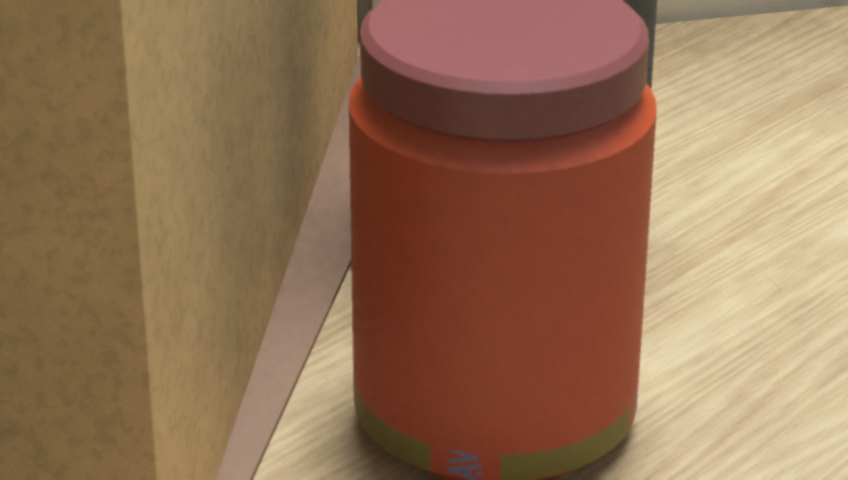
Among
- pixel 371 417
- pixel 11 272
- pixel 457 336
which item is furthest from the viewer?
pixel 371 417

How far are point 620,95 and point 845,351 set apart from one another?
0.444 feet

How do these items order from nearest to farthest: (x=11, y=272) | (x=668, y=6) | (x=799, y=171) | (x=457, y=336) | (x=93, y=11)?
(x=93, y=11) < (x=11, y=272) < (x=457, y=336) < (x=799, y=171) < (x=668, y=6)

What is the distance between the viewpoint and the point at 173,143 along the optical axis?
43.4cm

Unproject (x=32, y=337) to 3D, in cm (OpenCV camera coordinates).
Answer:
(-8.1, 2.0, 42.3)

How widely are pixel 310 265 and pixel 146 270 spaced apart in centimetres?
17.8

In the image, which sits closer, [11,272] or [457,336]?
[11,272]

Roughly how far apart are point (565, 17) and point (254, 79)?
8.9 cm

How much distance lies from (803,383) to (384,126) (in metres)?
0.15

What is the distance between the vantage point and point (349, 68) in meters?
0.70

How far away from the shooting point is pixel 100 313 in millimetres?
418

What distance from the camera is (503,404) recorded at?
485 millimetres

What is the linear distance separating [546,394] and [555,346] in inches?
0.52

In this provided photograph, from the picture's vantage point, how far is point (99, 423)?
1.418ft

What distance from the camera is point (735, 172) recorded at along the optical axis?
2.126 feet

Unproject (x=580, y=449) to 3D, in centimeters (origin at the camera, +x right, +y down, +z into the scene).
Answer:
(3.8, 5.1, 49.9)

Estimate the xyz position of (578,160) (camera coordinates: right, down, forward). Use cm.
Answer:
(3.4, -1.8, 45.8)

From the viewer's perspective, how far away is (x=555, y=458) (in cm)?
49.6

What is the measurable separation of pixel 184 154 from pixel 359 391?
0.312 ft

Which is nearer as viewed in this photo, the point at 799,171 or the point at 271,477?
the point at 271,477

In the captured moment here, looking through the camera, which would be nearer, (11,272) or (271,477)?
(11,272)

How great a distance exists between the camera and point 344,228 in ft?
2.01

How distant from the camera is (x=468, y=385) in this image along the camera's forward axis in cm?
48.4
